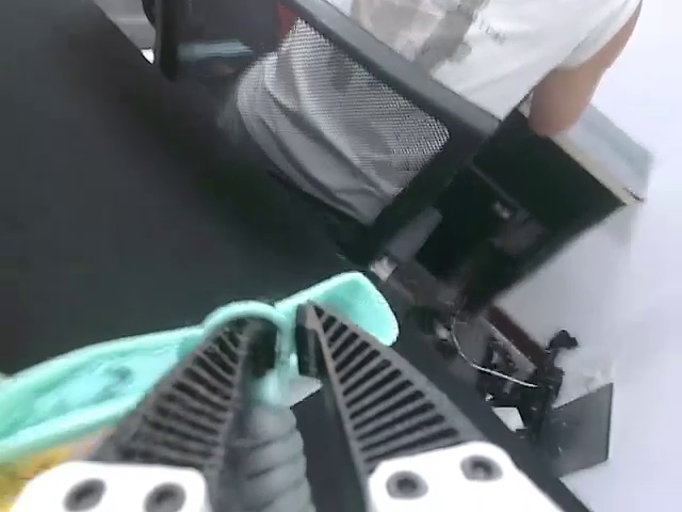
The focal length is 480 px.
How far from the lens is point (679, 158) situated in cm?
139.0

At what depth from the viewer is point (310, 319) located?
0.127m

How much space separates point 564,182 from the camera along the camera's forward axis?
140.7 centimetres

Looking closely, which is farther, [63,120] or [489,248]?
[489,248]

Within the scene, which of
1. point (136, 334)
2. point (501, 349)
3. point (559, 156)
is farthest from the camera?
point (501, 349)

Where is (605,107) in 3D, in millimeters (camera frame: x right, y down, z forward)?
(856, -451, 1536)

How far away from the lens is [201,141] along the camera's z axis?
0.535 m

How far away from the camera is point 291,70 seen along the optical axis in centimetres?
65.1

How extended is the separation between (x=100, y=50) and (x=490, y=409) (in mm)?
578

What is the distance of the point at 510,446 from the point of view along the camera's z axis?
0.458 meters

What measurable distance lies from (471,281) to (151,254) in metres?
1.448

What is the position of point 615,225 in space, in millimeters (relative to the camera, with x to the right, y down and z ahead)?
(886, -76, 1536)

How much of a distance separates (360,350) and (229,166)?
1.473ft

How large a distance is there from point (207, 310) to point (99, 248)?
0.097m

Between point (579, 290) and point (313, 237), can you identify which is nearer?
point (313, 237)

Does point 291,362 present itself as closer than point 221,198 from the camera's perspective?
Yes

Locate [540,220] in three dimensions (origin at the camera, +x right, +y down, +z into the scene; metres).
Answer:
(0.630, -0.090, 1.488)

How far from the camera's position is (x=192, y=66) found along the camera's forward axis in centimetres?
81.7

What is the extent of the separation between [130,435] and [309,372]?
1.93 inches

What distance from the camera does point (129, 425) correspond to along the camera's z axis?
0.088 meters

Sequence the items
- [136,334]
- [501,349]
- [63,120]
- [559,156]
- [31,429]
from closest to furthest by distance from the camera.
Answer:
[31,429], [136,334], [63,120], [559,156], [501,349]

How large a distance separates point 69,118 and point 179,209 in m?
0.138

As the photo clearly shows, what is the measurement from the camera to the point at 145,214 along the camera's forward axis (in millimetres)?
428
